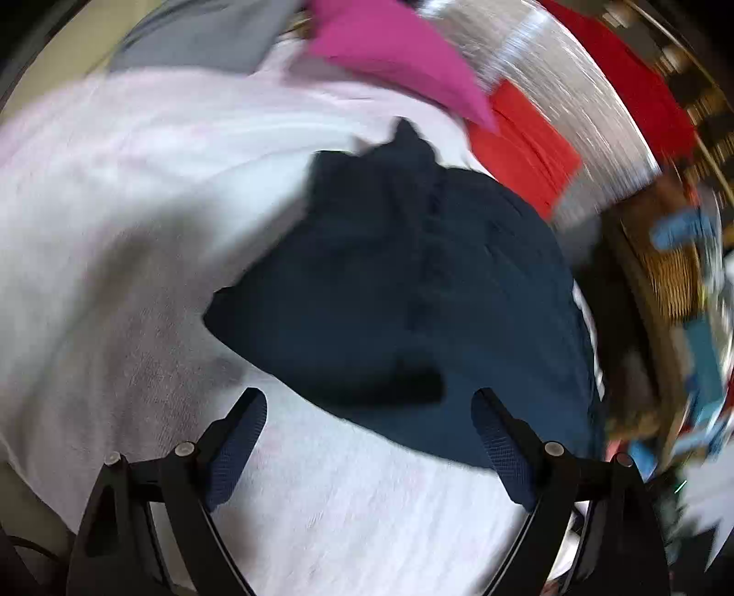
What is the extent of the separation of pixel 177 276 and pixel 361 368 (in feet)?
0.40

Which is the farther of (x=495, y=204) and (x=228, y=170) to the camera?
(x=495, y=204)

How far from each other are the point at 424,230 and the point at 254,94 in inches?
11.90

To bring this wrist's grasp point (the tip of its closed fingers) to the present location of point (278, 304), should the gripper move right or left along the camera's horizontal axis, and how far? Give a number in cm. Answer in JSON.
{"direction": "left", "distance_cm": 3.8}

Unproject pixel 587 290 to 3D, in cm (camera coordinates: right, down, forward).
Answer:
(99.9, -10.4, 98.7)

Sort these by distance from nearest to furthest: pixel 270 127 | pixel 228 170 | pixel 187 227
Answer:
1. pixel 187 227
2. pixel 228 170
3. pixel 270 127

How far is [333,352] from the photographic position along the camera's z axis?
127mm

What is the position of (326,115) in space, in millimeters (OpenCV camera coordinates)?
(-55, -271, 315)

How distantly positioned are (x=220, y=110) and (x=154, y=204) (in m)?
0.16

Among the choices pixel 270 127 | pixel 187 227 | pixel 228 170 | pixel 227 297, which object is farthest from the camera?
pixel 270 127

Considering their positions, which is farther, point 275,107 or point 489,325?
point 275,107

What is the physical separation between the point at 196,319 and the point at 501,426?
0.16 metres

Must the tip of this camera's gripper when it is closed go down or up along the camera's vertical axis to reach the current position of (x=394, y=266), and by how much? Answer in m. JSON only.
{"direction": "up", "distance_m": 0.061}

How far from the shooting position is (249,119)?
232mm

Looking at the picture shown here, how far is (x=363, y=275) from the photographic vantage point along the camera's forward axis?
0.14 meters

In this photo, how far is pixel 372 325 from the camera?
136mm

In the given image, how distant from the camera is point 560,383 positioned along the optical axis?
0.673 ft

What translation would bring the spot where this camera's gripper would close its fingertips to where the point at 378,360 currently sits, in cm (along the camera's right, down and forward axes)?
(0.6, -1.3, 0.4)

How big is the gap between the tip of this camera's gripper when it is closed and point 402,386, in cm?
1.9

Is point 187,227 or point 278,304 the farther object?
point 187,227

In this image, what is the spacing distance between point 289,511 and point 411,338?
0.12 metres

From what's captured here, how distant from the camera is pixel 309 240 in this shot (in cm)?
14.0

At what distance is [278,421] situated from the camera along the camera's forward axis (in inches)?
5.68

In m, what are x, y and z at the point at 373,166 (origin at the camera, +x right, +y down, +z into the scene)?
(0.005, -0.115, 0.199)

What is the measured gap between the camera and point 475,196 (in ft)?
0.84

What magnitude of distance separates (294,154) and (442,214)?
0.15 meters

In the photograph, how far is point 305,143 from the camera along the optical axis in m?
0.26
